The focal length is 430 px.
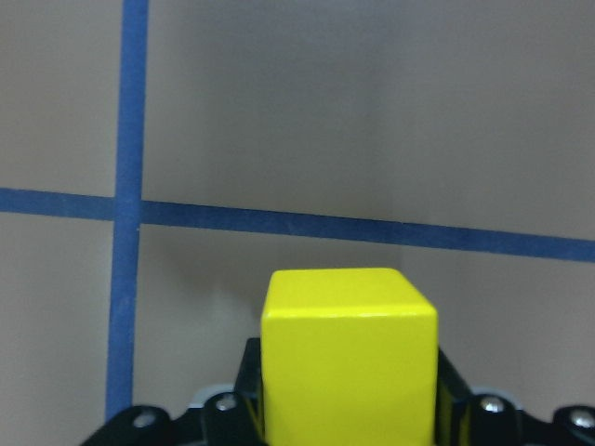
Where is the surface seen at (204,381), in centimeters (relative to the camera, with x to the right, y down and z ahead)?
(-4.5, 7.4, 19.9)

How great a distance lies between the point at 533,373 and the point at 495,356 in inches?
0.82

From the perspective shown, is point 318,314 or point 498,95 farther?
point 498,95

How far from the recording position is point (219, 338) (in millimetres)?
197

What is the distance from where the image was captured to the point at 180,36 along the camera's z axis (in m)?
0.181

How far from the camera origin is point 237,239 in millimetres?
192

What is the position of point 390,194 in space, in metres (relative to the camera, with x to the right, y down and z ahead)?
(0.040, -0.012, 0.192)

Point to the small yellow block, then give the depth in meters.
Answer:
[349,345], 0.125 meters

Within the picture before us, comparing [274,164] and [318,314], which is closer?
[318,314]

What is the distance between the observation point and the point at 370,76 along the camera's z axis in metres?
0.187

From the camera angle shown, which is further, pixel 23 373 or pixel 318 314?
pixel 23 373

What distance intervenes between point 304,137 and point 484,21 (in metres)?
0.093

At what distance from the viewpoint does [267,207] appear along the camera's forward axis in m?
0.190

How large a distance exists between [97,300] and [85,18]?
0.121m

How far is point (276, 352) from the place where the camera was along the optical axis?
126mm

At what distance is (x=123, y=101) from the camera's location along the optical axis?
0.602 feet

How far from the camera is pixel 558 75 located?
0.623 ft

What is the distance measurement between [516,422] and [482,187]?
11.4cm
